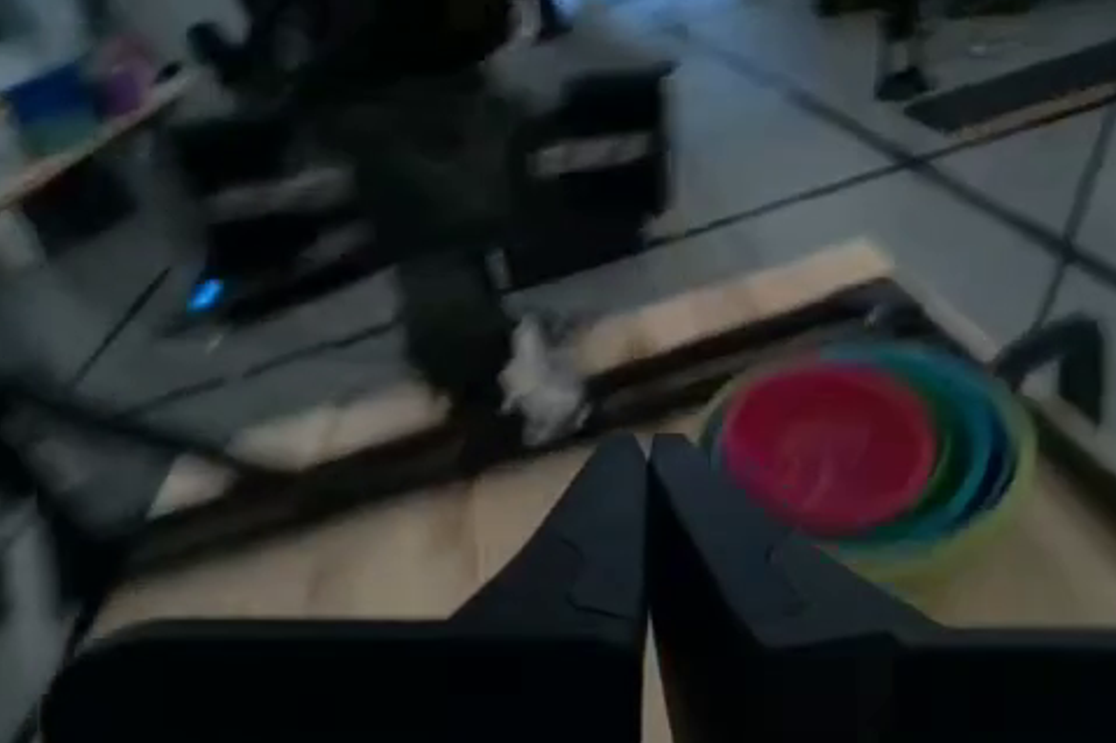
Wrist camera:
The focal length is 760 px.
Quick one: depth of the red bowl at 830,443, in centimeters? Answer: 45.5 cm
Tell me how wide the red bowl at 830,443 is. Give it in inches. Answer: 4.5 in
